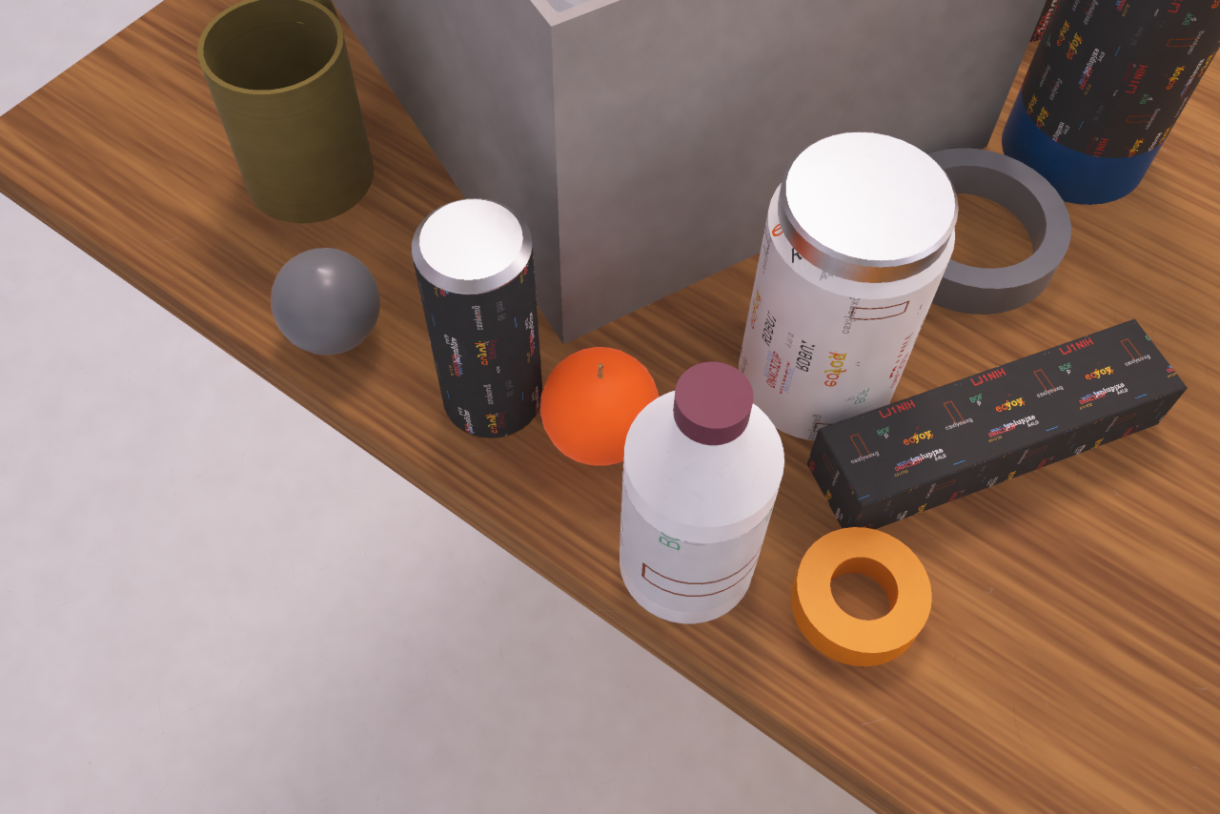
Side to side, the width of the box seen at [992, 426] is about 0.06 m.
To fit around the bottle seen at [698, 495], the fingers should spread 0.06 m.
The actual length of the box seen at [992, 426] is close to 0.19 m.
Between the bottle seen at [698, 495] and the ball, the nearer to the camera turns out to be the bottle.
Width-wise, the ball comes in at 0.05 m.
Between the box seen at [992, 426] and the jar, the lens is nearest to the jar.
